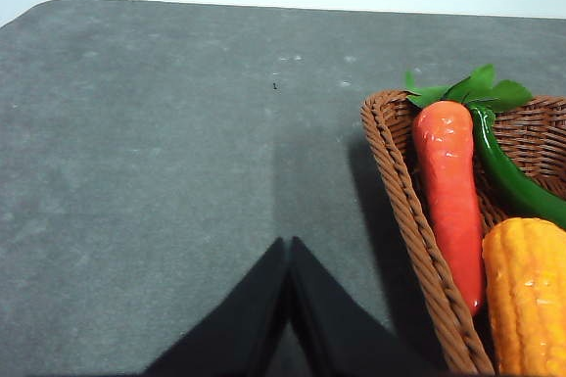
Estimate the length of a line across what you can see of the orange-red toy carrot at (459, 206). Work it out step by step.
True span: about 2.9 cm
Opposite edges: (429, 210), (478, 205)
Span in the image = sqrt((478 - 429)^2 + (210 - 205)^2) = 49 px
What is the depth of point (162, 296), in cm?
25.2
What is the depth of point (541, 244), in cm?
21.6
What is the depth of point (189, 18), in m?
0.663
